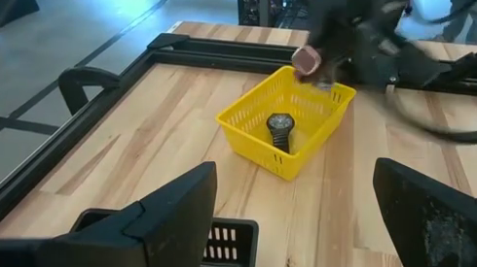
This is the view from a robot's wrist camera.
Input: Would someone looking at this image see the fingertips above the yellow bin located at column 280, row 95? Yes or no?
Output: No.
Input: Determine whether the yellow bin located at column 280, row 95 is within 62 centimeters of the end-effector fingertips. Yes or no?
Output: Yes.
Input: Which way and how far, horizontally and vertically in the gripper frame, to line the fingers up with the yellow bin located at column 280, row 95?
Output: 0.3 centimeters right, then 7.1 centimeters down.
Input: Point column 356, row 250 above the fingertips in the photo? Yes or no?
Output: No.
